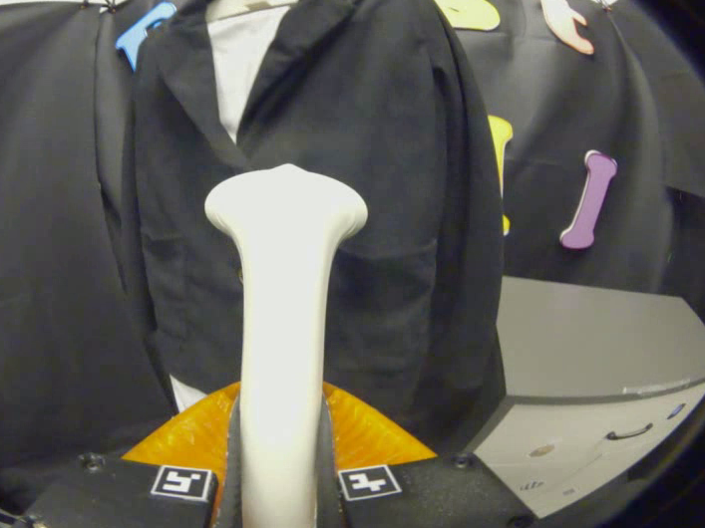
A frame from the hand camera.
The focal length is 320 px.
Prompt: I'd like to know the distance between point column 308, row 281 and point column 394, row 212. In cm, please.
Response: Approx. 17.1 centimetres.

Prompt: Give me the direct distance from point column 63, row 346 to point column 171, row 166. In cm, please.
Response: Approx. 87.7 centimetres.

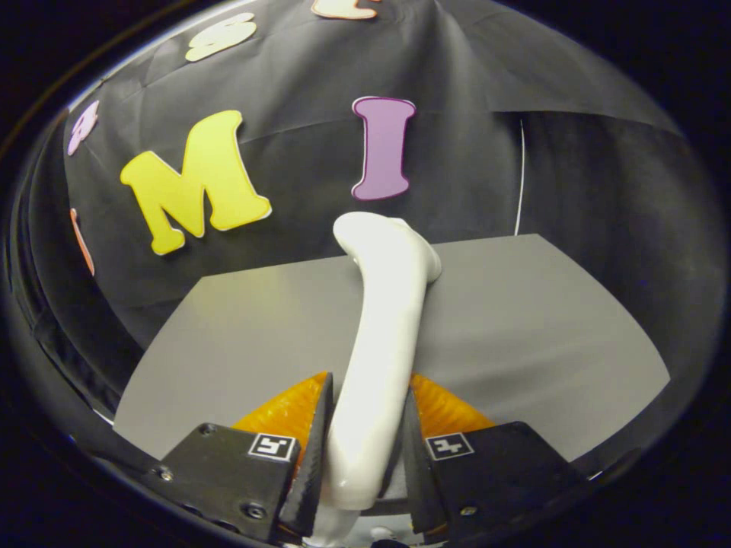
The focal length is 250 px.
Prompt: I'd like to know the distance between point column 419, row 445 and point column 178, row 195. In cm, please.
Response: Approx. 66.3 centimetres.

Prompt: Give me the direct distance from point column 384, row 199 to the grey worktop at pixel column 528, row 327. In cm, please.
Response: Approx. 45.4 centimetres.

